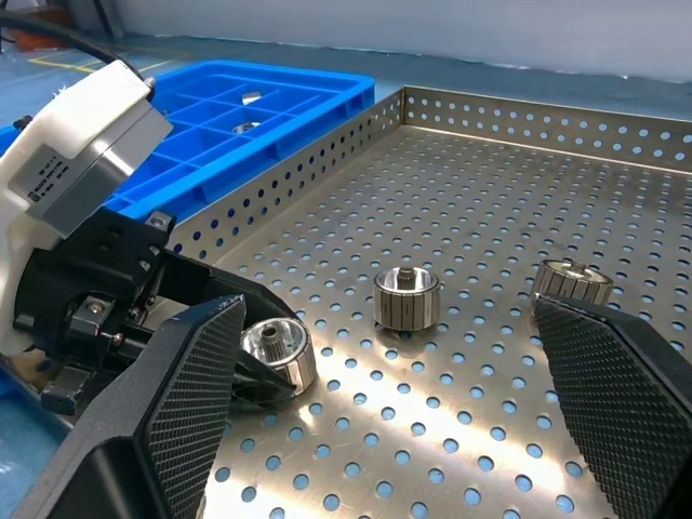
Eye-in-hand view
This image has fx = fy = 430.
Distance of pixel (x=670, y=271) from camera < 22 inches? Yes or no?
yes
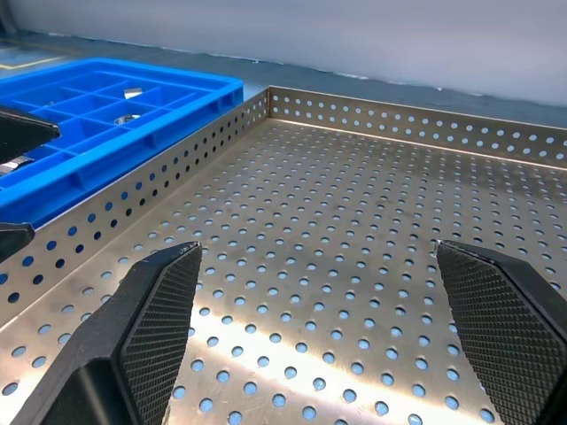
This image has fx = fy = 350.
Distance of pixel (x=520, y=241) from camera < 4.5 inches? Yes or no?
no
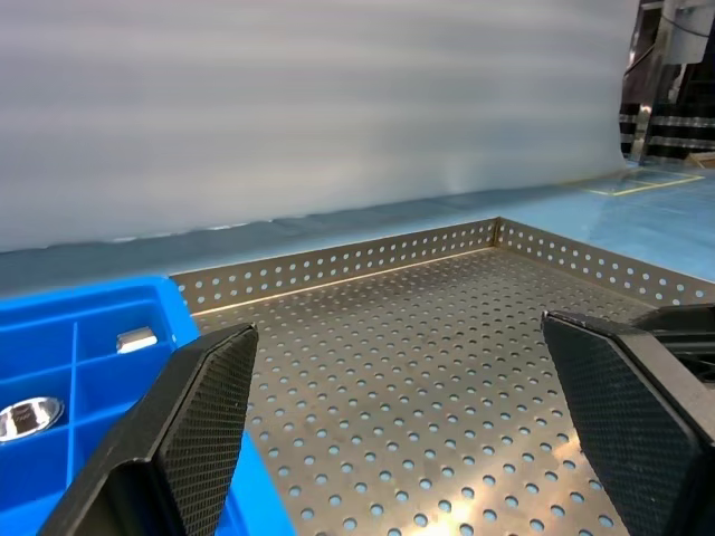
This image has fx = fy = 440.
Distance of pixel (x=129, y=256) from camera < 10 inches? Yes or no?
no
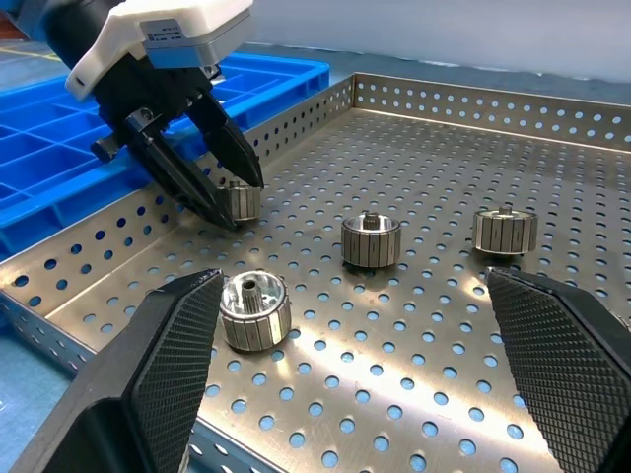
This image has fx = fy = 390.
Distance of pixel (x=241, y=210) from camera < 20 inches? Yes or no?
yes
